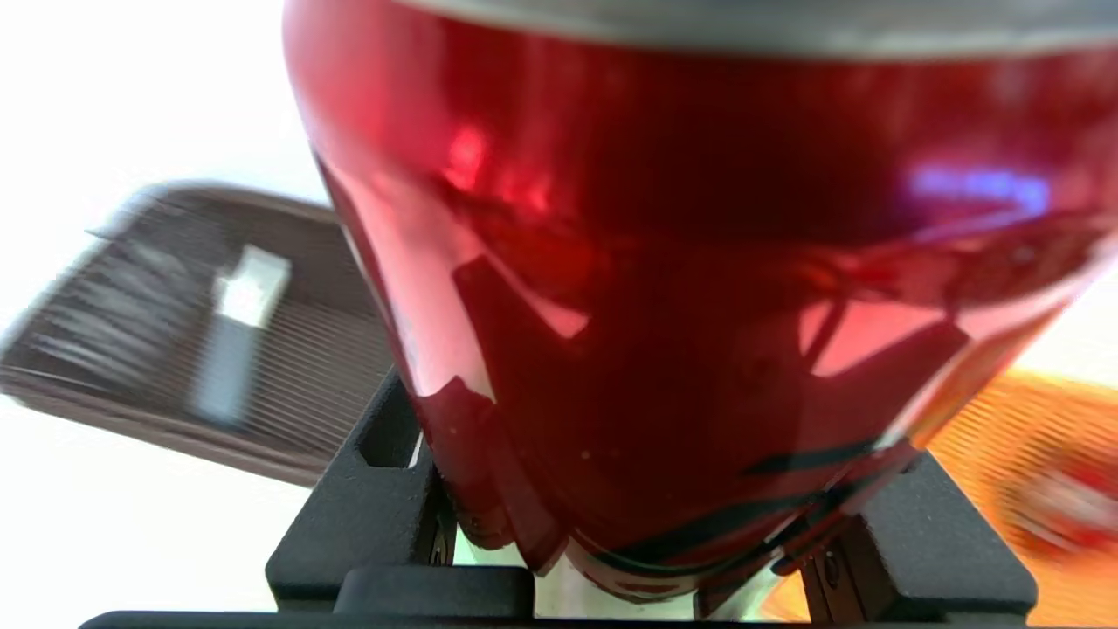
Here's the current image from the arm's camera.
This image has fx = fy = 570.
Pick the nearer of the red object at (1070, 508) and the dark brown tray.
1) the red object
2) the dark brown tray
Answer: 1
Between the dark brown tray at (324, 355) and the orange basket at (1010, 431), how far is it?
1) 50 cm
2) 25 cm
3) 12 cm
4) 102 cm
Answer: 1
